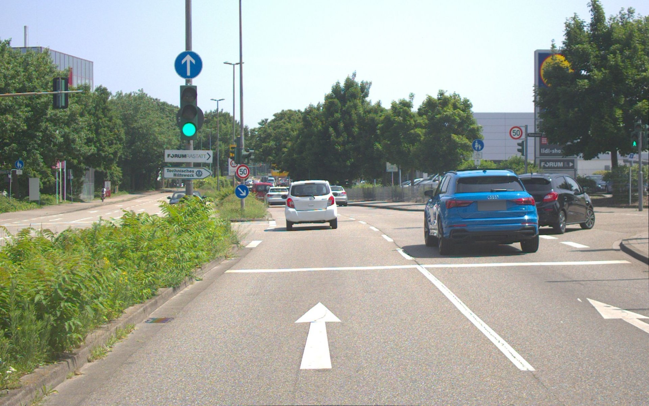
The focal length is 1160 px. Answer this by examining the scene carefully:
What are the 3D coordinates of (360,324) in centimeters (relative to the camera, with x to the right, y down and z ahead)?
(39, 129, 1197)

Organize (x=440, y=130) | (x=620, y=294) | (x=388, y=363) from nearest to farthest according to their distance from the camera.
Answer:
(x=388, y=363) < (x=620, y=294) < (x=440, y=130)

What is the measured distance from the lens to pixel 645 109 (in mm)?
46706

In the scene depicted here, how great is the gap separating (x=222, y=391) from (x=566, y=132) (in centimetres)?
4195

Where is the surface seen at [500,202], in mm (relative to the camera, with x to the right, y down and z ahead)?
(3246, 68, 21056)

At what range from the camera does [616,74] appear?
46760 millimetres

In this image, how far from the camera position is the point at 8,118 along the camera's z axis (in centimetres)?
7120

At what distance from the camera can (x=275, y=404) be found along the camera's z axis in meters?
7.84

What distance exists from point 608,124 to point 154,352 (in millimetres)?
39269

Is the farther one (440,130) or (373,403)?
(440,130)

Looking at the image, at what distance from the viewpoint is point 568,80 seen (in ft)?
163

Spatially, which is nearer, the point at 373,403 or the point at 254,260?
the point at 373,403

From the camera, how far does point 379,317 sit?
1255cm

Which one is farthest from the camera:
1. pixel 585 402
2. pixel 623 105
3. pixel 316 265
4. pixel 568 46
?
pixel 568 46

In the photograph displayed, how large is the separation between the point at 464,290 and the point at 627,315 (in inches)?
119

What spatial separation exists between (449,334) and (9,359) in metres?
4.64

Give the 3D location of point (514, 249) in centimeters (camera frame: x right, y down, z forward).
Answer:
(374, 98, 2253)

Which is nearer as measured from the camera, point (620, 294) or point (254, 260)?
point (620, 294)

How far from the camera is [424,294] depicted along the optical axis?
14.8 metres

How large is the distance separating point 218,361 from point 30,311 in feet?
5.70

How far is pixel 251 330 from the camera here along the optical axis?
11661mm

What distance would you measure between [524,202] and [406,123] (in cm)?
5876

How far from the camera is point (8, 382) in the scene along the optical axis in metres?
7.68
